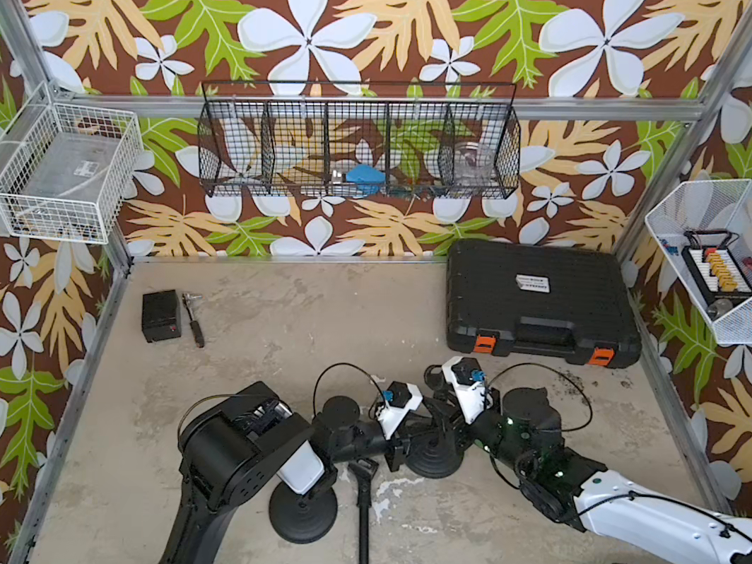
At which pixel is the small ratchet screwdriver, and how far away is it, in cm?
(188, 299), 113.4 cm
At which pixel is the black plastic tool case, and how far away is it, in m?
(533, 295), 1.074 m
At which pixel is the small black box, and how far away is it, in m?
(160, 316), 1.077 m
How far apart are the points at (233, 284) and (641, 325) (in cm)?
93.9
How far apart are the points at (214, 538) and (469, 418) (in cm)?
37.8
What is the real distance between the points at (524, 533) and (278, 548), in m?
0.401
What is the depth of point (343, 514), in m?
0.864
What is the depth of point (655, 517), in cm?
53.1
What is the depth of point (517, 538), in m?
0.845
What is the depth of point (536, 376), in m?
1.035
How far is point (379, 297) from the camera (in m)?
1.164
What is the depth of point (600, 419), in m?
0.989
